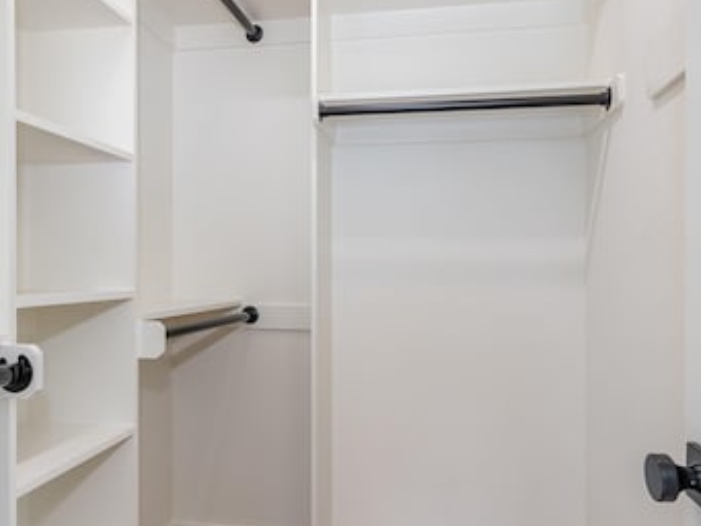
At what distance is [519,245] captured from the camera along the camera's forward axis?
6.49ft

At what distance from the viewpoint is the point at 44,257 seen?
1364 mm

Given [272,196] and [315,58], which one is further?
[272,196]

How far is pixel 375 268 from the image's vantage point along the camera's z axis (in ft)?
6.69

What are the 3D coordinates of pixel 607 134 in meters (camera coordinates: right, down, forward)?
(0.75, -0.38, 1.67)

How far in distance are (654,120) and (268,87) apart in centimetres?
131

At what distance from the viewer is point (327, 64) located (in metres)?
1.99

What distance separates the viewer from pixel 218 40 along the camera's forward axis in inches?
82.8

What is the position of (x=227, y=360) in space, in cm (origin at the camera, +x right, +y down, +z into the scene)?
(-47, 37, 212)

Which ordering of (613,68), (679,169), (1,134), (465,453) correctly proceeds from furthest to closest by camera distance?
(465,453) → (613,68) → (679,169) → (1,134)

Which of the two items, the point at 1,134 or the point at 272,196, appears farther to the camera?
the point at 272,196

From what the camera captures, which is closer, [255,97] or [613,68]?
[613,68]

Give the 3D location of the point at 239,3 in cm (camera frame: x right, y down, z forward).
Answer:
(-38, -89, 190)

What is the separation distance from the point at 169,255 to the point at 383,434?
1.04 m

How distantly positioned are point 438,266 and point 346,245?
341mm

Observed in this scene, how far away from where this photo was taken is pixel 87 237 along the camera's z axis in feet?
4.41

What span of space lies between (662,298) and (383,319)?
3.21 ft

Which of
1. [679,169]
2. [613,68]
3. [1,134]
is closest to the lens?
[1,134]

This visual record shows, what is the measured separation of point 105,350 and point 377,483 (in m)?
1.14

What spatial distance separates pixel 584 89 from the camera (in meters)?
1.60

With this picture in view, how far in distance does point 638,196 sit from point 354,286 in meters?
0.98

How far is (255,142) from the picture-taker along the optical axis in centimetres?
210

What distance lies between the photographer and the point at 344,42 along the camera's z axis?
205 cm
